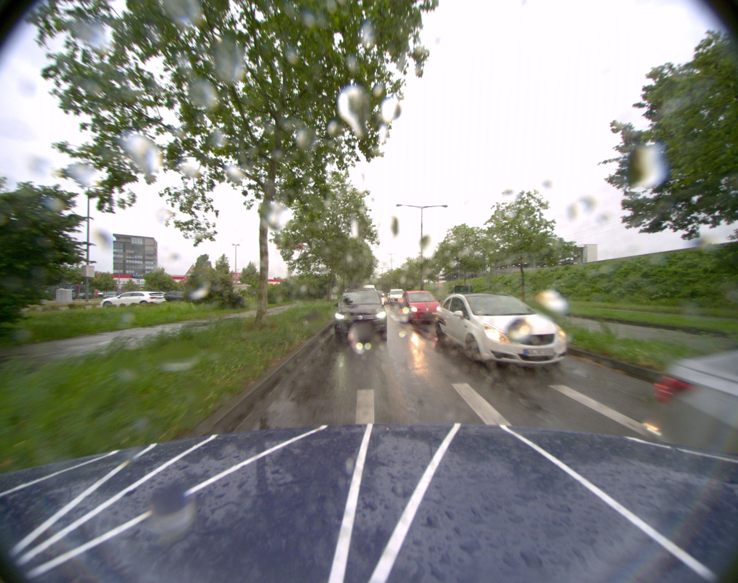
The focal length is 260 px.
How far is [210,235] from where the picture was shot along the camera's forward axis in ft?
35.1

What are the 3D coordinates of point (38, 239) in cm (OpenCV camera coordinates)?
(-891, -146, 696)

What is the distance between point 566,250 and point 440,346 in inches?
831

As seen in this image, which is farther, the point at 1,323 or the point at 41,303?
the point at 41,303

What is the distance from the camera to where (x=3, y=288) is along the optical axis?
270 inches

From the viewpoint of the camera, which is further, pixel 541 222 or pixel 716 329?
pixel 541 222

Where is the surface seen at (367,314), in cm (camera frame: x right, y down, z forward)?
(-8, 64, 820)

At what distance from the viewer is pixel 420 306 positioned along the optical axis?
11666 mm

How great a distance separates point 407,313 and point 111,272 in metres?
77.4

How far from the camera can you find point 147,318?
44.4 feet

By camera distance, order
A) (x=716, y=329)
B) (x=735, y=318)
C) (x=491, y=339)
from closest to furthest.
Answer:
(x=491, y=339)
(x=716, y=329)
(x=735, y=318)

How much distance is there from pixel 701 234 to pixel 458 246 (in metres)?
23.4

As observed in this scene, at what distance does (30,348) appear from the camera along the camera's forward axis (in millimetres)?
7388

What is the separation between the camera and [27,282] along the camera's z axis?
7390mm

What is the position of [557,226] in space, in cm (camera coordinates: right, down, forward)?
(1708, -619, 2363)

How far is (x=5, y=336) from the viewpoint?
8.26 m

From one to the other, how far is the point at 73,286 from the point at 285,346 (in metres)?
7.69

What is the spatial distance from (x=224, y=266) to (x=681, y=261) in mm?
51118

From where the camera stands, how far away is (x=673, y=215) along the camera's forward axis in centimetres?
1903

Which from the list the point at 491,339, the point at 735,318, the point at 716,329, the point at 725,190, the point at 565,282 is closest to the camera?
the point at 491,339

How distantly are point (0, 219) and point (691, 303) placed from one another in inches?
1492

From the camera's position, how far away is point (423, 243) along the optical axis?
26.3m

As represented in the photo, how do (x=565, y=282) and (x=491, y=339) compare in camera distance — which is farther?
(x=565, y=282)
